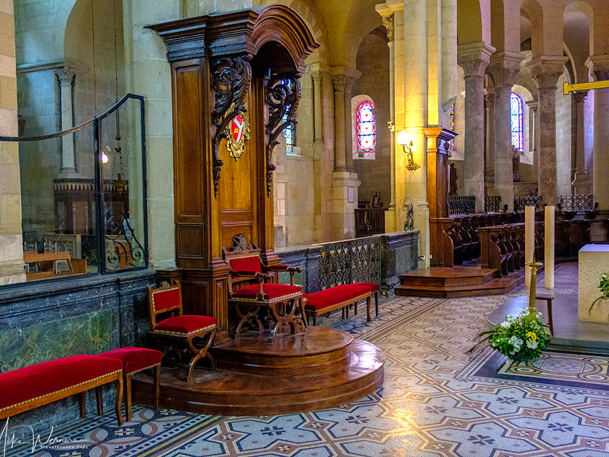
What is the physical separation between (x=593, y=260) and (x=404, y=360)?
2.62m

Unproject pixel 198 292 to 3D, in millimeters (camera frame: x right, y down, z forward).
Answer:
(-947, 566, 5175)

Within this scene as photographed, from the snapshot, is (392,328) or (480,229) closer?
(392,328)

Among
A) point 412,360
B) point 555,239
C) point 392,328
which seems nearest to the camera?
point 412,360

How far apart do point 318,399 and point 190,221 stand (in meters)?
1.91

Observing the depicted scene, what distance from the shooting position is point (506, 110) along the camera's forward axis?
18033 mm

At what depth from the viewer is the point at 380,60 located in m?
22.1

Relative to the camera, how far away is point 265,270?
6.06 m

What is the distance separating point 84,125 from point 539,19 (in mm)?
17731

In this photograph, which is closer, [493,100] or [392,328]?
[392,328]

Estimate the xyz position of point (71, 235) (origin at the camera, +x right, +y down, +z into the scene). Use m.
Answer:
(-4.22, 0.13, 10.56)

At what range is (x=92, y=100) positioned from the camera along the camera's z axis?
12.8 meters

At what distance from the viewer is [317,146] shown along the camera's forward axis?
17215 mm

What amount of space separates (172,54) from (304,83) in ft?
40.0

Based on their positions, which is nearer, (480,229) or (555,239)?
(480,229)

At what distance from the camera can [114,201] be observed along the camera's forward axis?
12250 mm

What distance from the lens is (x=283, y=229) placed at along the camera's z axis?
47.4 feet

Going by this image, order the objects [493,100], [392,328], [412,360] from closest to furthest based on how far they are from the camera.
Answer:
[412,360], [392,328], [493,100]

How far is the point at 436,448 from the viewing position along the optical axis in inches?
148

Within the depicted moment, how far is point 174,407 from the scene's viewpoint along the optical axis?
4544 mm

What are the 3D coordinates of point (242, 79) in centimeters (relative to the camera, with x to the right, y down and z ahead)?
(-52, -126, 492)

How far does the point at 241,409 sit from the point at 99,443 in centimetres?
102

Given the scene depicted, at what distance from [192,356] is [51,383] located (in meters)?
1.55
